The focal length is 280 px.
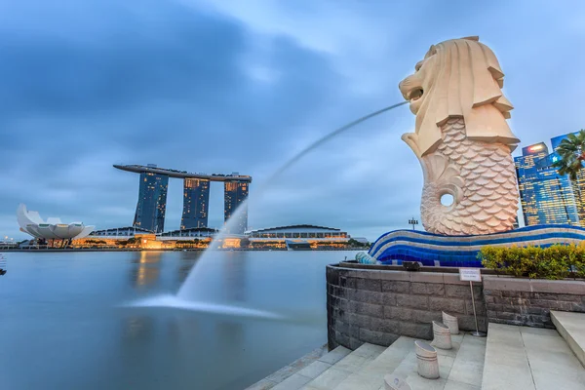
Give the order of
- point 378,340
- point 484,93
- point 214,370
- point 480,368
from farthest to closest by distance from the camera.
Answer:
point 484,93, point 214,370, point 378,340, point 480,368

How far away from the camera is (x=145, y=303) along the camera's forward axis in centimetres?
1566

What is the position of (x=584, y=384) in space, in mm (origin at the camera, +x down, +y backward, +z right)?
(2145, -3188, 3304)

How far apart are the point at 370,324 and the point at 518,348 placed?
3137mm

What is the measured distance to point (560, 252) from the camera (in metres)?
5.70

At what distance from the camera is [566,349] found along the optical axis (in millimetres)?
4129

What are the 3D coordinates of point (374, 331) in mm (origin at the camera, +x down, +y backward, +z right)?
(3302, -6840, 2000)

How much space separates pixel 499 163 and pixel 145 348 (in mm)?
13132

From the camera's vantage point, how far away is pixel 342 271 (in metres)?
7.77

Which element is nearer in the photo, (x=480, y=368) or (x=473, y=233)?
(x=480, y=368)

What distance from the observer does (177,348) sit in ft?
30.8

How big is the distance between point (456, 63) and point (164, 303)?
703 inches

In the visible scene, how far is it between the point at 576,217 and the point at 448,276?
93.6m

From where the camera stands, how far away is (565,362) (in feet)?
12.2

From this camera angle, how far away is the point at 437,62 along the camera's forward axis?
10.6 metres

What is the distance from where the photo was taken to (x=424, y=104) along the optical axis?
10.9m

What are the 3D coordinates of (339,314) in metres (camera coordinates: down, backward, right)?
(3.29, -7.76, 1.30)

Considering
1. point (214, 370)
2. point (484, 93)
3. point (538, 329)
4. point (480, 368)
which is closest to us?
point (480, 368)

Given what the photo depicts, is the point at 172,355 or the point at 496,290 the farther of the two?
the point at 172,355

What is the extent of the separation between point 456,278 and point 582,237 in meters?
4.50

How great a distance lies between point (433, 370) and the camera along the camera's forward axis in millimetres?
4031

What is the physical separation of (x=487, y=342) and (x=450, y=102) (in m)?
8.20

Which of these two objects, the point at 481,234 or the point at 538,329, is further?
the point at 481,234
